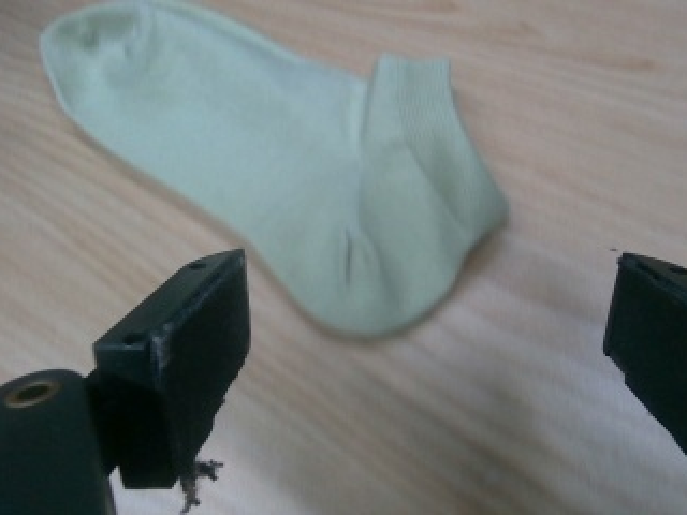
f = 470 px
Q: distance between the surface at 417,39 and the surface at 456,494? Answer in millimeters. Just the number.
173
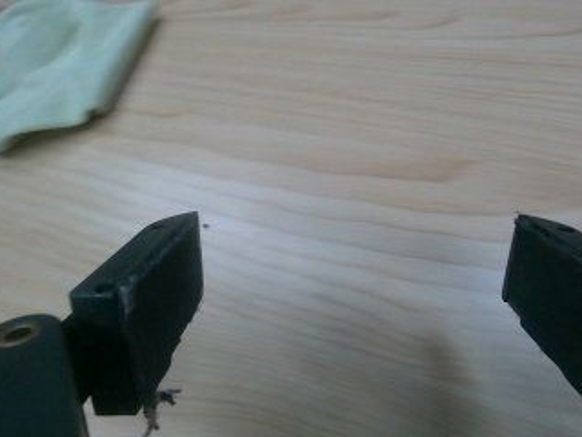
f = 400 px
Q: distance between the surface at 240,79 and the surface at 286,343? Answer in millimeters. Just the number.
134
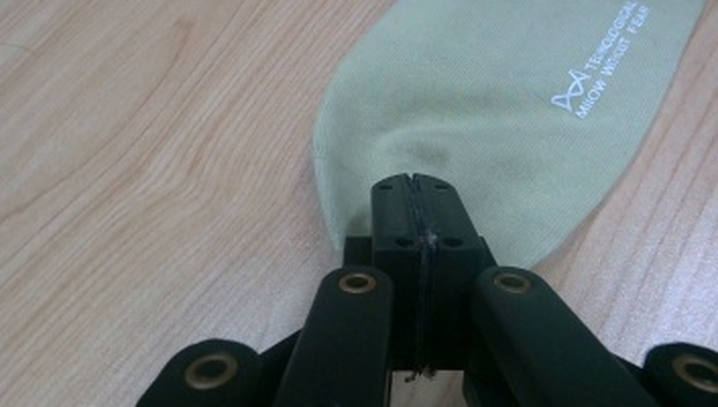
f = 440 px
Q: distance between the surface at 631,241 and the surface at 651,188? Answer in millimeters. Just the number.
15
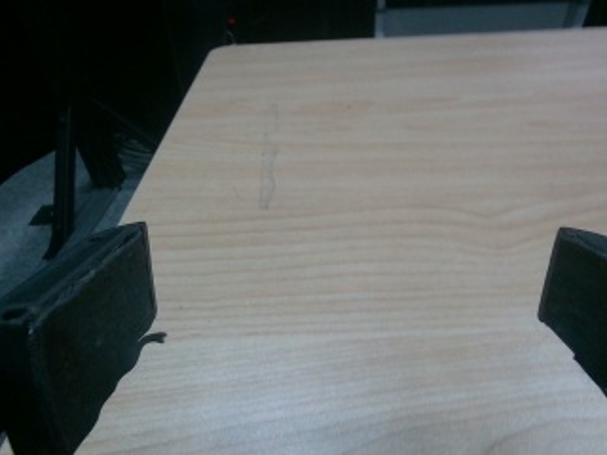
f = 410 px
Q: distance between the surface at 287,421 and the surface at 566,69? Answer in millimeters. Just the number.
424
